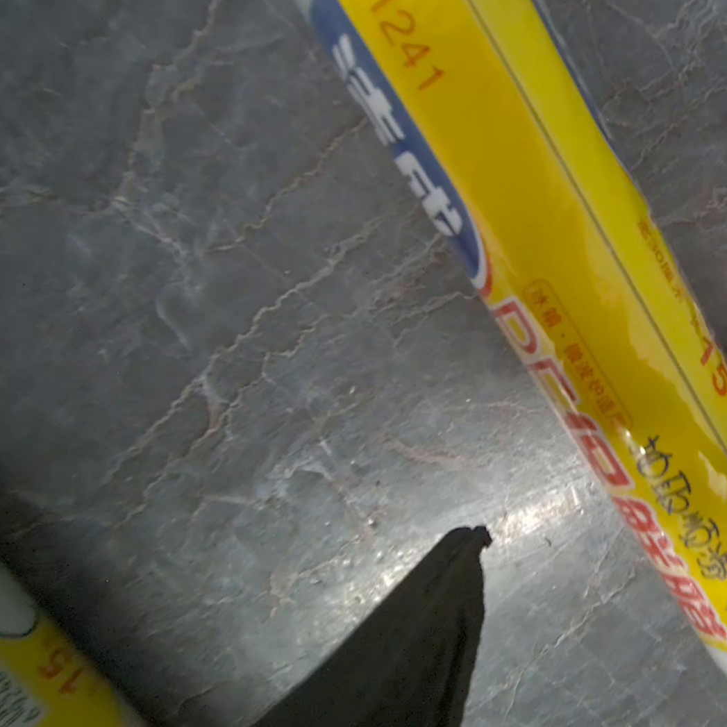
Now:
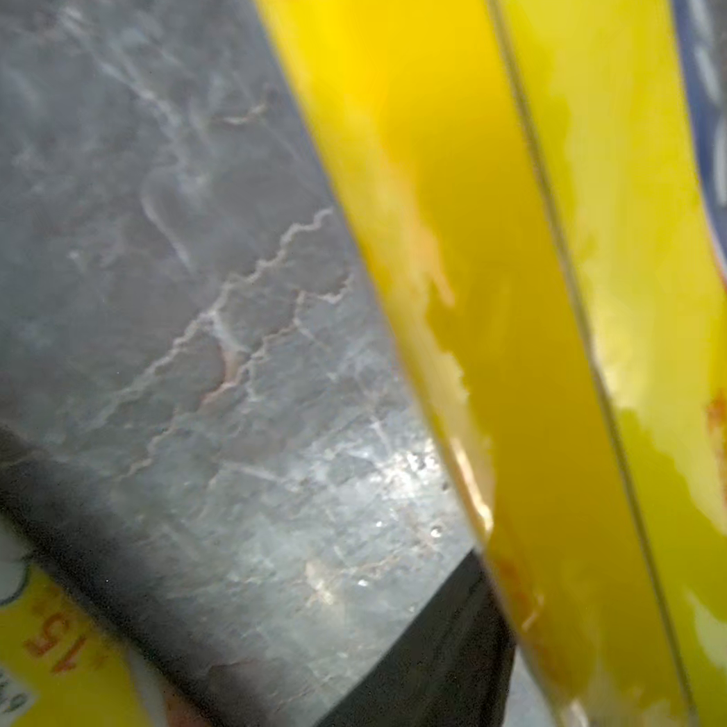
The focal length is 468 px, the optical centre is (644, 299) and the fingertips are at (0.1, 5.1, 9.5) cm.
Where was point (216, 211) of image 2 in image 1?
[208, 306]
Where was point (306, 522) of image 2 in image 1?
[270, 536]
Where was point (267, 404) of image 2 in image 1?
[241, 440]
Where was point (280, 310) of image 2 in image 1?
[251, 367]
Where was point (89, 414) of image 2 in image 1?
[98, 474]
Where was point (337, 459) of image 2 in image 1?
[294, 476]
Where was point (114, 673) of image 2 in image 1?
[104, 701]
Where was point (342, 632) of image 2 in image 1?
[300, 636]
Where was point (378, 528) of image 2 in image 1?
[326, 530]
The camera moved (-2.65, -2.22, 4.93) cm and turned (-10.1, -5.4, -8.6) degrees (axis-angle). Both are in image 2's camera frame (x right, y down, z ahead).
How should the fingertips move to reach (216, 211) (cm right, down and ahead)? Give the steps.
In image 1: (208, 306)
Lens distortion: small
Without the rotation = (208, 306) rotated by (10.1, 5.4, 8.6) degrees = (284, 167)
Shift in x = 284 - 216 = 68 px
Pixels from centre = 284 - 644 = -360 px
Depth = (focal length * move right - pixels from centre * move ahead) / shift = (468 * (-2.65) - (-360) * 4.93) / 68 = (-1240.2 - (-1774.8)) / 68 = 534.6 / 68 = 7.9 cm
Right of the camera = (x - centre x) * depth / focal length = (216 - 644) * 7.9 / 468 = -7.2 cm
Down from the camera = (y - centre y) * depth / focal length = (211 - 299) * 7.9 / 468 = -1.5 cm
From the fingertips = (right, down, depth) - fingertips = (-7.2, -1.5, 7.9) - (0.1, 5.1, 9.5) = (-7.3, -6.6, -1.6) cm
If I closed now, would that point be between the fingertips? no
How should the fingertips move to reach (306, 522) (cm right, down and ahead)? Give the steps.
In image 1: (270, 536)
Lens distortion: small
Without the rotation = (270, 536) rotated by (10.1, 5.4, 8.6) degrees = (335, 381)
Shift in y = 381 - 522 = -141 px
Pixels from centre = 381 - 299 = 82 px
Depth = (focal length * move down - pixels from centre * move ahead) / shift = (468 * (-2.22) - 82 * 4.93) / (-141) = (-1038.96 - 404.26) / (-141) = -1443.22 / (-141) = 10.2 cm
Right of the camera ≈ -7.4 cm
Down from the camera ≈ 4.6 cm
From the fingertips = (right, down, depth) - fingertips = (-7.4, 4.6, 10.2) - (0.1, 5.1, 9.5) = (-7.5, -0.5, 0.7) cm
If I closed now, would that point be between the fingertips? no
